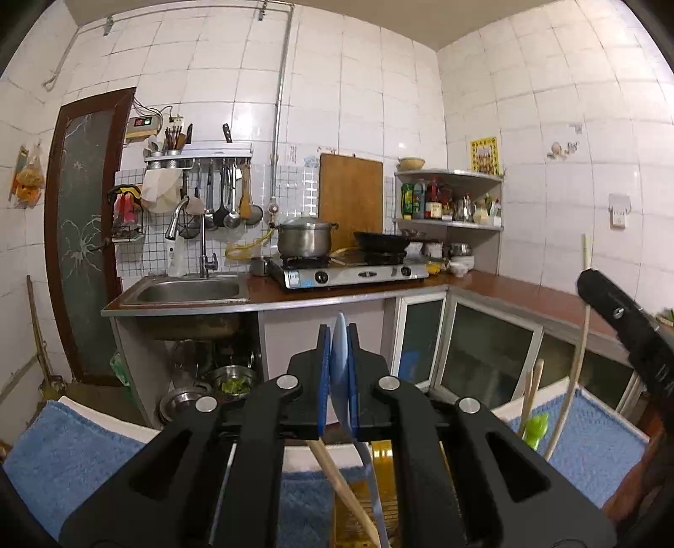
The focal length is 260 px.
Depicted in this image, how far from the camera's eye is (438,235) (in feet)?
6.031

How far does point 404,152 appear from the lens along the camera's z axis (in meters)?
1.664

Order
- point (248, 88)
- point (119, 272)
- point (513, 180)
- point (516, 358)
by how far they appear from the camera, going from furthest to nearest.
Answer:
point (513, 180), point (248, 88), point (119, 272), point (516, 358)

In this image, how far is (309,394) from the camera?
75mm

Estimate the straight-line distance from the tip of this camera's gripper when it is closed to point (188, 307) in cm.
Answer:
81.2

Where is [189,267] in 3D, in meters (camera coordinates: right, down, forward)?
(-0.773, -0.005, 1.221)

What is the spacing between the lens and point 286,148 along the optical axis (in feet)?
4.428

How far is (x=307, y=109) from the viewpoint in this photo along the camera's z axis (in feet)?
4.435

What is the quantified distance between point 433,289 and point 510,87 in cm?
151.3

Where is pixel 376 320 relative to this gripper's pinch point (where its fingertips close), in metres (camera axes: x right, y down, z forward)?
(0.180, 0.198, 1.019)

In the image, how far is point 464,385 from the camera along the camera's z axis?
1128mm

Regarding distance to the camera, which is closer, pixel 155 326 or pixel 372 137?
pixel 155 326

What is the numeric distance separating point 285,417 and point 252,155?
1.379 metres

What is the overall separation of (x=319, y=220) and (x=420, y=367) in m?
0.923

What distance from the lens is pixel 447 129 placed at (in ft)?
5.795

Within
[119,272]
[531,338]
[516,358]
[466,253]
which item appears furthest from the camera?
[466,253]

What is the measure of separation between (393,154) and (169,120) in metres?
1.428

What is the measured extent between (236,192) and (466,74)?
6.346ft

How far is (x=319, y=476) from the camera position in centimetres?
23.8

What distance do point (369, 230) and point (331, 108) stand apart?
2.701ft

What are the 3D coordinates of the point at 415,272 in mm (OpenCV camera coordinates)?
(376, 19, 1209)

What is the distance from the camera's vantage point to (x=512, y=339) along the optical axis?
2.883 feet

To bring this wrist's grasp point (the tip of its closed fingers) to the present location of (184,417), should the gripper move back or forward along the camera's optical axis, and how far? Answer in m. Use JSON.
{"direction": "back", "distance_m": 0.075}

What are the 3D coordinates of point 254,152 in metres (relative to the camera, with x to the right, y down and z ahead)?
(-0.452, -0.638, 1.284)

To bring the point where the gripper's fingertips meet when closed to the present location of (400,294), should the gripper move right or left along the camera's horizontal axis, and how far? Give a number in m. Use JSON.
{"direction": "right", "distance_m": 0.275}

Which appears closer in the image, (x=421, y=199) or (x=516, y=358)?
(x=516, y=358)

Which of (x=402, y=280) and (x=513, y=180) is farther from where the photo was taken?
(x=513, y=180)
